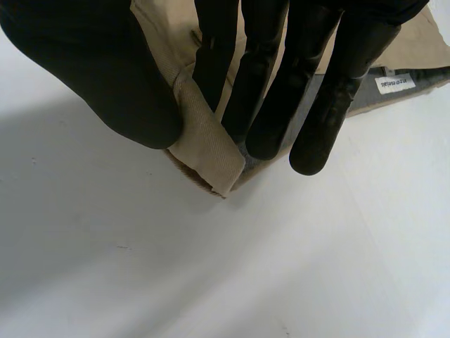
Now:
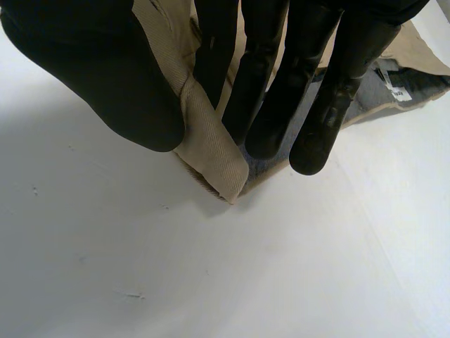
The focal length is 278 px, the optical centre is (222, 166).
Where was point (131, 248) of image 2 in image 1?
[119, 208]
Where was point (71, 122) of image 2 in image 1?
[61, 99]
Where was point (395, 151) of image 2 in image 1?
[382, 119]
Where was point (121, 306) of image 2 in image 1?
[111, 256]
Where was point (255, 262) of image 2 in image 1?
[232, 221]
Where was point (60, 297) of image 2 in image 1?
[59, 247]
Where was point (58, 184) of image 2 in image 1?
[52, 154]
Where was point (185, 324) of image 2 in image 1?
[168, 271]
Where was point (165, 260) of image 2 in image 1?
[149, 218]
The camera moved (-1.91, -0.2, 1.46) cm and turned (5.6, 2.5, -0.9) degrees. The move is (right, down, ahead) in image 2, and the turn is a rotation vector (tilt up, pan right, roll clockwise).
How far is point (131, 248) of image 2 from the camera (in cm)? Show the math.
Same point in image 1: (119, 208)
Lens distortion: small
Corrected for the turn = (119, 208) rotated by (-5.6, -2.5, 0.9) degrees = (102, 236)
Disparity in x = 102 - 131 = -29 px
Pixels from centre = 102 - 222 = -120 px
Depth = (focal length * move right - pixels from centre * move ahead) / disparity = (278 * (-1.91) - (-120) * 1.46) / (-29) = (-530.98 - (-175.2)) / (-29) = -355.78 / (-29) = 12.3 cm
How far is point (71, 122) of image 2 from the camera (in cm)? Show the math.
Same point in image 1: (61, 99)
Lens distortion: small
Corrected for the turn = (61, 99) rotated by (-5.6, -2.5, 0.9) degrees = (49, 123)
Disparity in x = 49 - 71 = -22 px
Pixels from centre = 49 - 222 = -173 px
Depth = (focal length * move right - pixels from centre * move ahead) / disparity = (278 * (-1.91) - (-173) * 1.46) / (-22) = (-530.98 - (-252.58)) / (-22) = -278.4 / (-22) = 12.7 cm
